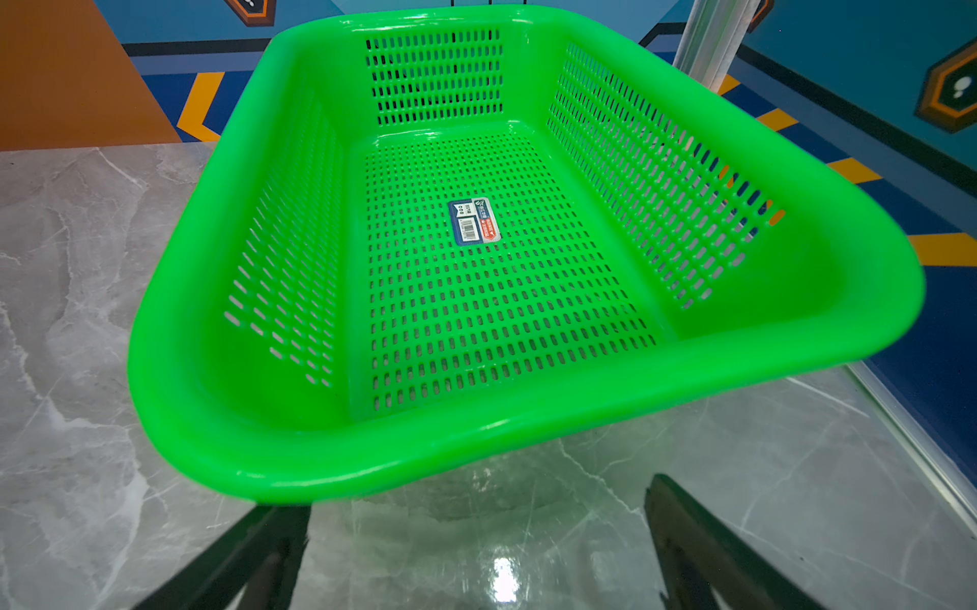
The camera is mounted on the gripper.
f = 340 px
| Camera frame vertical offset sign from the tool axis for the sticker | Up. |
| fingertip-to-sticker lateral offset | 0.4 in left. |
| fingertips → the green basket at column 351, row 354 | 5.2 in. |
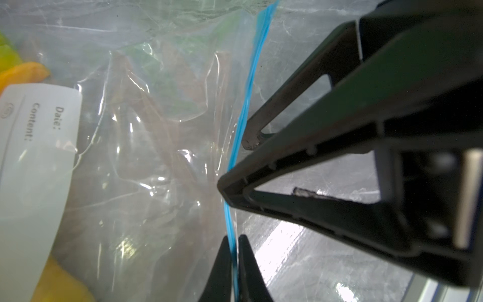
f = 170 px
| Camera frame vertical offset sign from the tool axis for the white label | Up. |
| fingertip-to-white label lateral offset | 4.7 in left. |
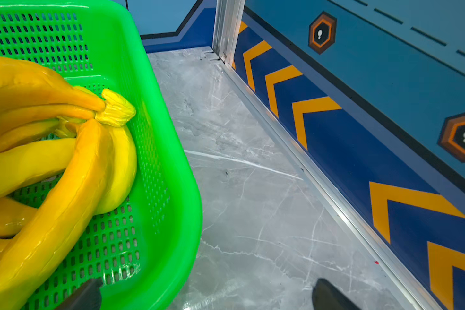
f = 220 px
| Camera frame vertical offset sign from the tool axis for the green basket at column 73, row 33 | Up. |
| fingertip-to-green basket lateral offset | 7.4 in left. |
